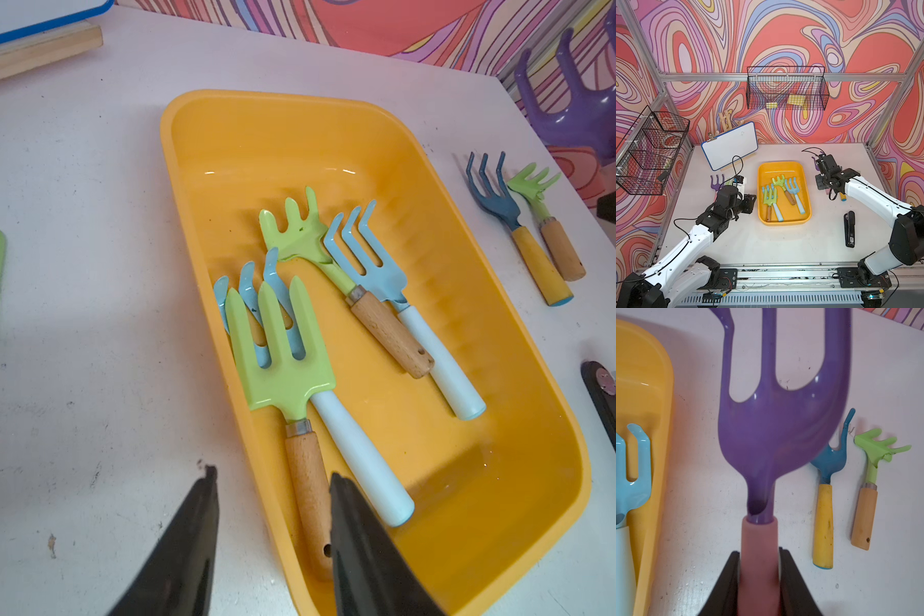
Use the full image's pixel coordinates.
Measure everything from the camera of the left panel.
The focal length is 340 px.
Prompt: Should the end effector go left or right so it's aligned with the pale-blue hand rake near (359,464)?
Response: right

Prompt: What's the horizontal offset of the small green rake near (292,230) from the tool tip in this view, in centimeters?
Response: right by 2.0

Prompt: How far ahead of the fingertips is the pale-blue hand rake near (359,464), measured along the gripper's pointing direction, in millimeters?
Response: 106

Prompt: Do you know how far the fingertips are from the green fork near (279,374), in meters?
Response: 0.154

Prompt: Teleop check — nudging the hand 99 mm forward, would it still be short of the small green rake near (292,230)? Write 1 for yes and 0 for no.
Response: 1

